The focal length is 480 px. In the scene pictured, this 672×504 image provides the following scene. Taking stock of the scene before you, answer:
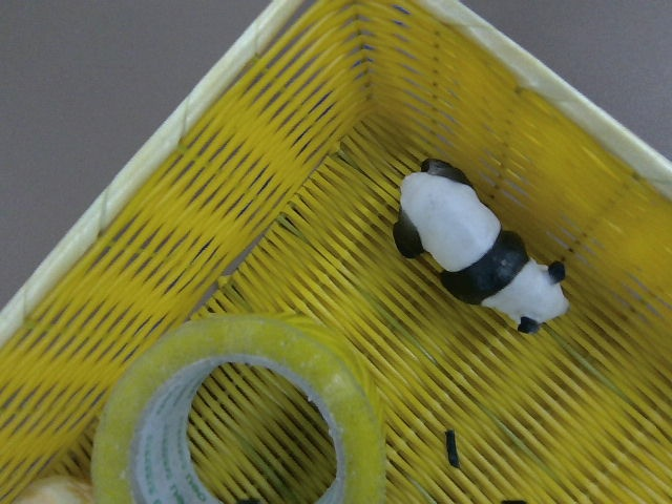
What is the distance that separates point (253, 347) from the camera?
182 mm

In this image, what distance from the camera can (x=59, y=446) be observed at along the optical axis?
0.236 m

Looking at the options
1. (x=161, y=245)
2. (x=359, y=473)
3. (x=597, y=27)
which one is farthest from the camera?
(x=597, y=27)

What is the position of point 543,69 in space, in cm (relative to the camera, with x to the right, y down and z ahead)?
(6.8, -5.9, 15.8)

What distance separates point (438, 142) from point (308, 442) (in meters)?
0.154

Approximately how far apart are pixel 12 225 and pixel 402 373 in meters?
0.224

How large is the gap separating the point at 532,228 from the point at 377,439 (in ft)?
0.378

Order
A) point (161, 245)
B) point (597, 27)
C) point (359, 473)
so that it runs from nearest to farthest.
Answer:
1. point (359, 473)
2. point (161, 245)
3. point (597, 27)

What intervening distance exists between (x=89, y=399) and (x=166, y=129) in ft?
0.455

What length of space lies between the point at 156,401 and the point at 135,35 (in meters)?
0.198

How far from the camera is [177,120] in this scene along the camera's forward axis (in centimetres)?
17.9

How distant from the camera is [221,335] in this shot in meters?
0.185

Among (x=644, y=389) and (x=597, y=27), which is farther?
(x=597, y=27)

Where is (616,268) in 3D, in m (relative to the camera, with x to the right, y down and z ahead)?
(0.114, 0.007, 0.196)

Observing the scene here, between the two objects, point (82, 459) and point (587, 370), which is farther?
point (82, 459)

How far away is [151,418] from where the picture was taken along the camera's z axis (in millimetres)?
194

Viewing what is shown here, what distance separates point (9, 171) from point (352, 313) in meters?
0.206

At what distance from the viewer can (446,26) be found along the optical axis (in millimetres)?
168

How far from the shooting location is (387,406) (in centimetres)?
22.4

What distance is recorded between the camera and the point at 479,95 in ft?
0.595

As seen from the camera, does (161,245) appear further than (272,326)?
Yes

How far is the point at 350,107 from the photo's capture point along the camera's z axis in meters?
0.234

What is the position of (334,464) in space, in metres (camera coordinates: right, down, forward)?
(-0.001, 0.100, 0.227)
